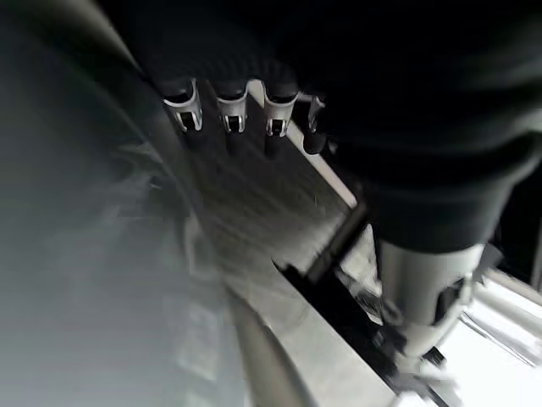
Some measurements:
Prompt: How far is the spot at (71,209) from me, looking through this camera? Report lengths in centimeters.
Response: Close to 13.9 cm.

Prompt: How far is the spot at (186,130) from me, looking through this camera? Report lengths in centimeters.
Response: Close to 14.8 cm.

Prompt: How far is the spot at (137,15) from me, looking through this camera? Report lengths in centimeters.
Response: Close to 7.1 cm.

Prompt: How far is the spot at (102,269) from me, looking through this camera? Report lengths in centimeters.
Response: Close to 14.5 cm.

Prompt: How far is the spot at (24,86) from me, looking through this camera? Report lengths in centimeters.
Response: Close to 13.2 cm.

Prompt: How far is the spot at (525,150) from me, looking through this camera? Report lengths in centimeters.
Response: Close to 7.3 cm.

